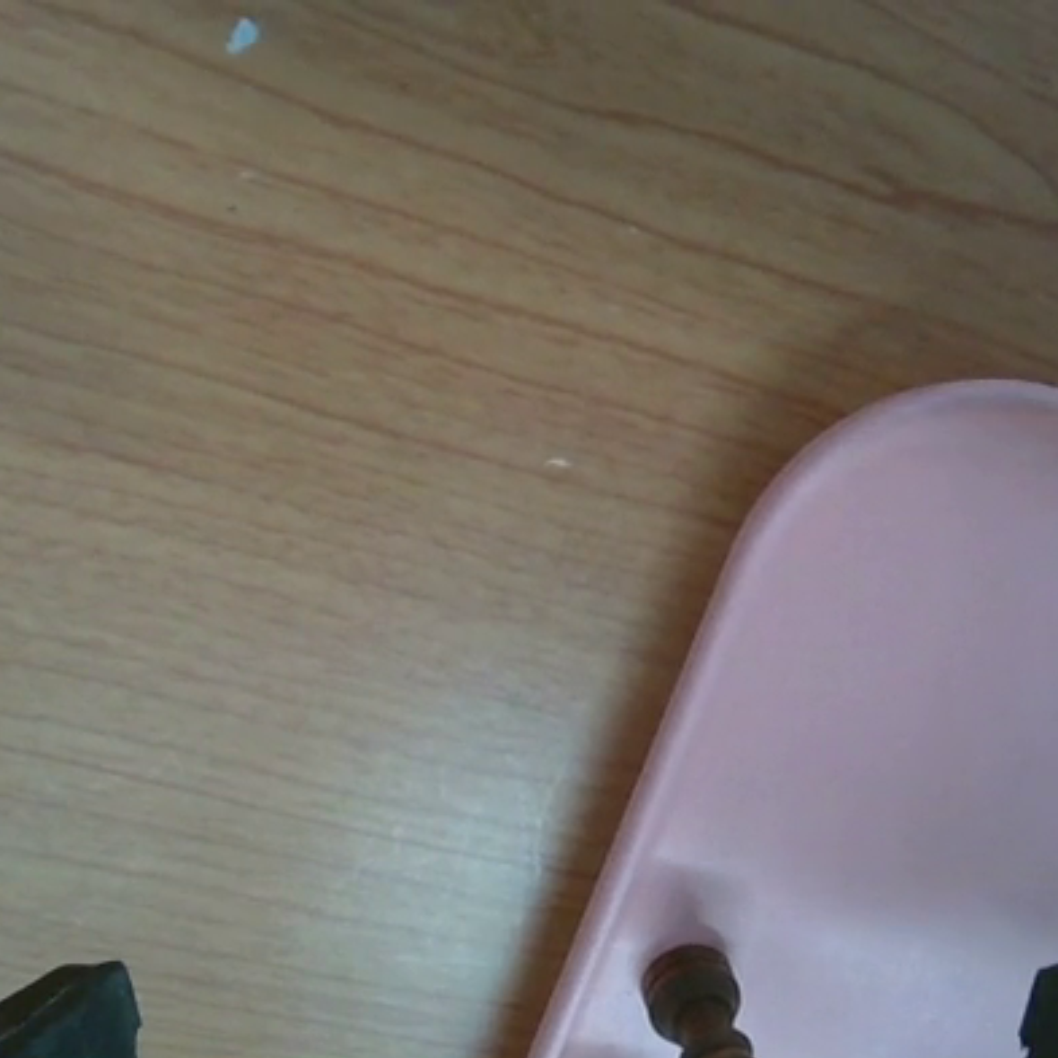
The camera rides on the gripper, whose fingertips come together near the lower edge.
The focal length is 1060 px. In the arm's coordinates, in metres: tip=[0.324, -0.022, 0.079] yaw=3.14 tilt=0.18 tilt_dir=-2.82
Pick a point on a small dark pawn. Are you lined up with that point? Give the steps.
Small dark pawn: at (687, 983)
Going straight down, the gripper lands at: (503, 717)
Gap right in the image: about 0.027 m
Gap up in the image: about -0.046 m
Image right, in the arm's axes = (cos(yaw), sin(yaw)) = (cos(3.14), sin(3.14)) = (-1.000, 0.002)
Image up, in the arm's axes = (-sin(yaw), cos(yaw)) = (-0.002, -1.000)
Move = gap right * image right + gap up * image up = 0.027 * (-1.000, 0.002) + (-0.046) * (-0.002, -1.000) = (-0.027, 0.046) m
Target = tip + move = (0.324, -0.022) + (-0.027, 0.046) = (0.297, 0.024) m
Distance to move = sqrt((-0.027)^2 + 0.046^2) = 0.053 m
Lined up (within 0.02 m)? 0.053 >= 0.02, so no
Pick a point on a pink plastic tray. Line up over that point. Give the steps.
Pink plastic tray: at (1053, 685)
Going straight down, the gripper lands at: (503, 717)
Gap right in the image: about 0.087 m
Gap up in the image: about 0.000 m
Image right, in the arm's axes = (cos(yaw), sin(yaw)) = (cos(3.14), sin(3.14)) = (-1.000, 0.002)
Image up, in the arm's axes = (-sin(yaw), cos(yaw)) = (-0.002, -1.000)
Move = gap right * image right + gap up * image up = 0.087 * (-1.000, 0.002) + 0.000 * (-0.002, -1.000) = (-0.087, 0.000) m
Target = tip + move = (0.324, -0.022) + (-0.087, 0.000) = (0.237, -0.022) m
Distance to move = sqrt((-0.087)^2 + 0.000^2) = 0.087 m
Lined up to begin with (within 0.02 m)? 0.087 >= 0.02, so no
